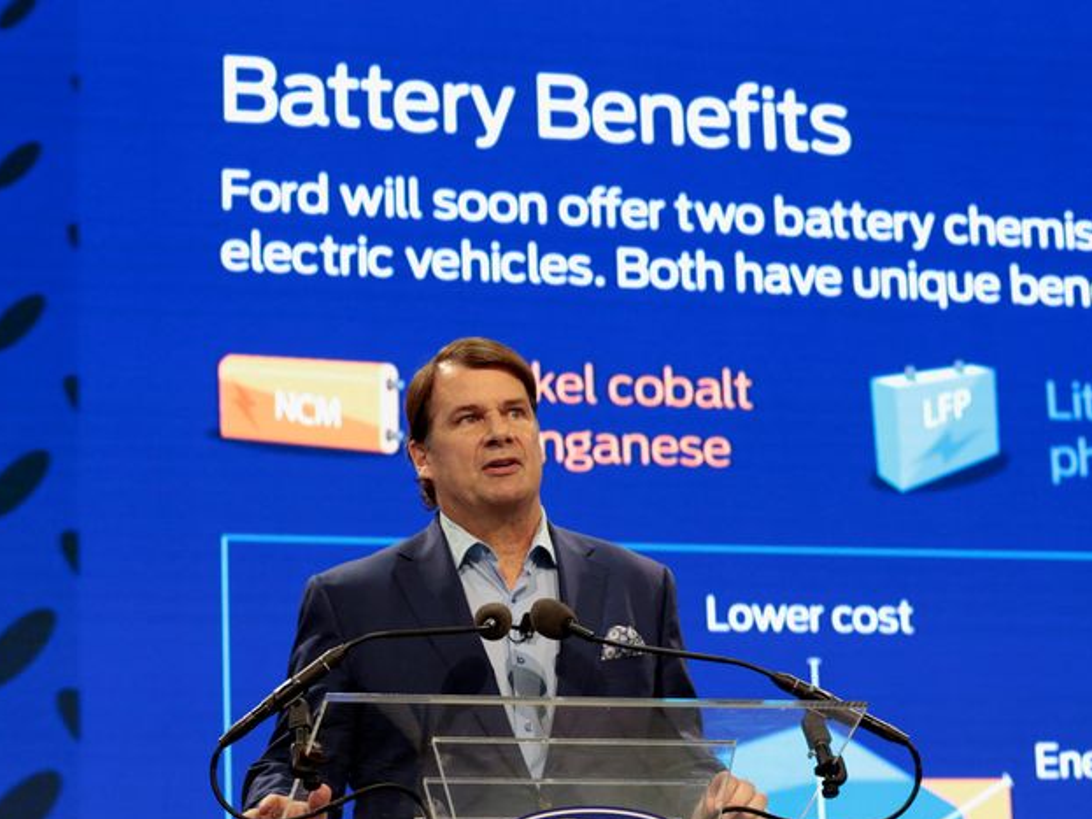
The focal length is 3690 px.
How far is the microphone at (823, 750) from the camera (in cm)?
388.1
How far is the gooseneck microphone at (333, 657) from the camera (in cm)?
382.6
